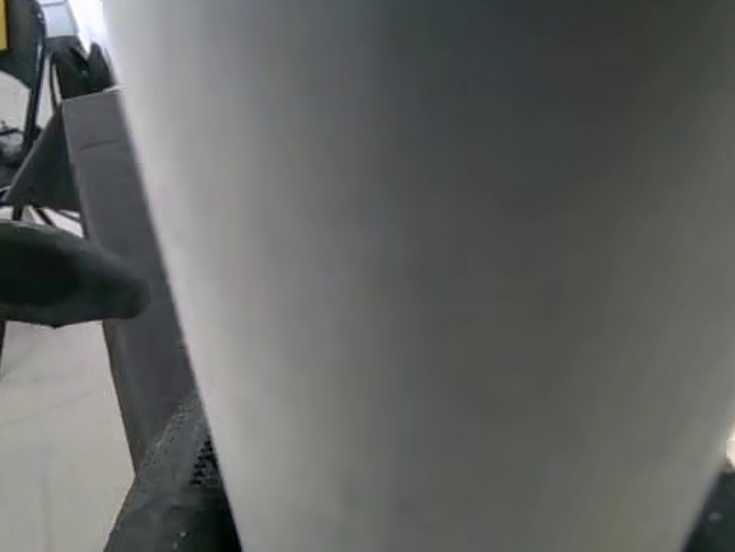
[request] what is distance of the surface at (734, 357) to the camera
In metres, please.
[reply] 0.047 metres
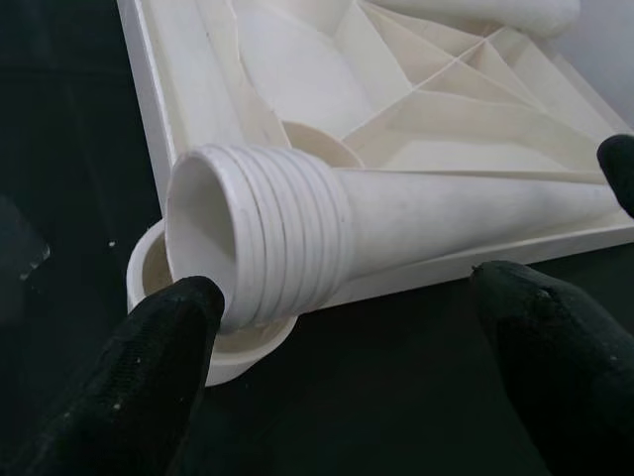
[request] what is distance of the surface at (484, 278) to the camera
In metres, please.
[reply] 0.093 metres
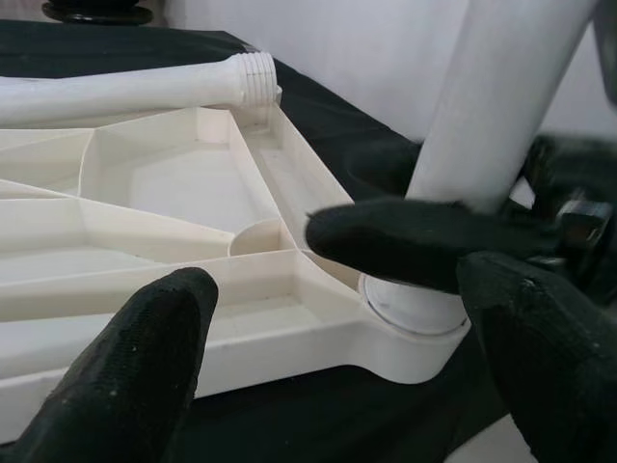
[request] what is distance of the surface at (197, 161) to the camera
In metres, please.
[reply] 0.361 metres
